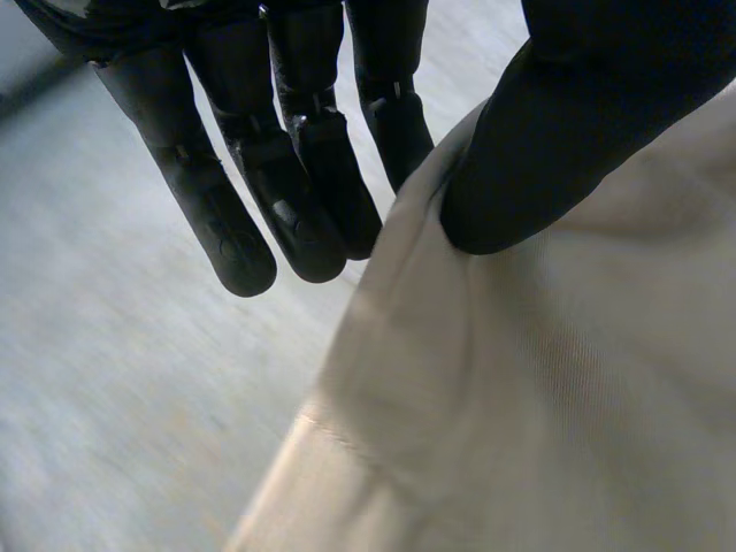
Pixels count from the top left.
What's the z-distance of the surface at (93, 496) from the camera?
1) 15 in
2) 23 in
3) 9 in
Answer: 2) 23 in
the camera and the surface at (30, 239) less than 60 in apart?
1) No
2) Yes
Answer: 2) Yes
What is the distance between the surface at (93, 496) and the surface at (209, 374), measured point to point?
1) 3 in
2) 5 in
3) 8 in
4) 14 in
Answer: 3) 8 in
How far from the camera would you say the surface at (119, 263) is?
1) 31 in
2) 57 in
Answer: 1) 31 in
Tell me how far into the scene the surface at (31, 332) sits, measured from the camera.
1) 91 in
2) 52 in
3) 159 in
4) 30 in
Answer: 4) 30 in
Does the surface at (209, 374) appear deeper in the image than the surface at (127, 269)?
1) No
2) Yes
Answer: 1) No
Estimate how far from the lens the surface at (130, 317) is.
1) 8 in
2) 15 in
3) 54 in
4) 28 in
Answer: 4) 28 in
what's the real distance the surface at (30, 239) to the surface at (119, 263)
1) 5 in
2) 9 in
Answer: 2) 9 in
